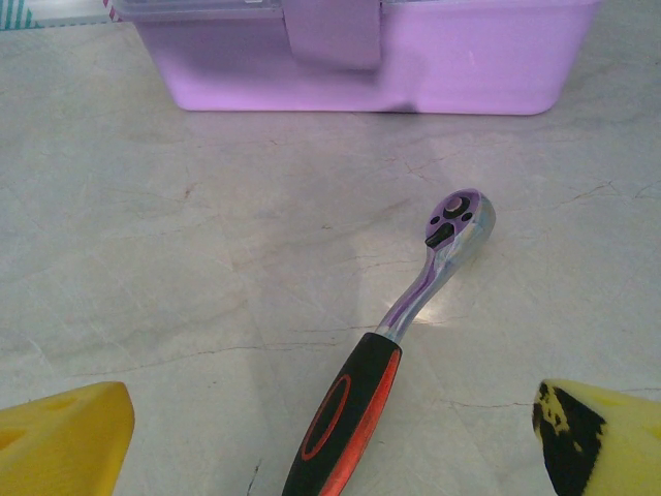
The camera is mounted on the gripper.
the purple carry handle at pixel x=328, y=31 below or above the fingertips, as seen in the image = above
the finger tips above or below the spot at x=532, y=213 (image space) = below
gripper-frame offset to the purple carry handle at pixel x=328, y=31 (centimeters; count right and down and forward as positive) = [-0.1, -8.1, 16.7]
